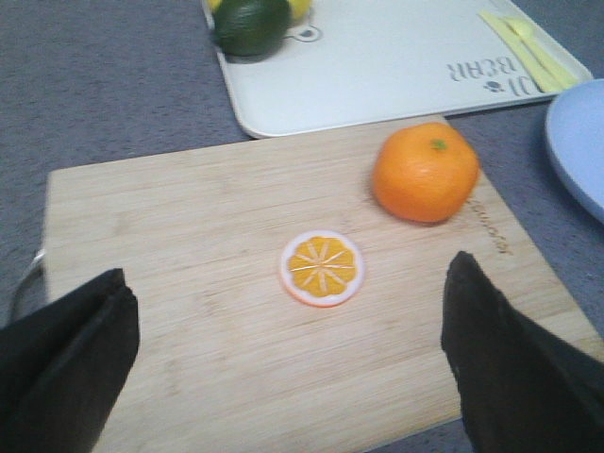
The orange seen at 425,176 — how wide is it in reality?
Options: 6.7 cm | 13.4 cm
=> 6.7 cm
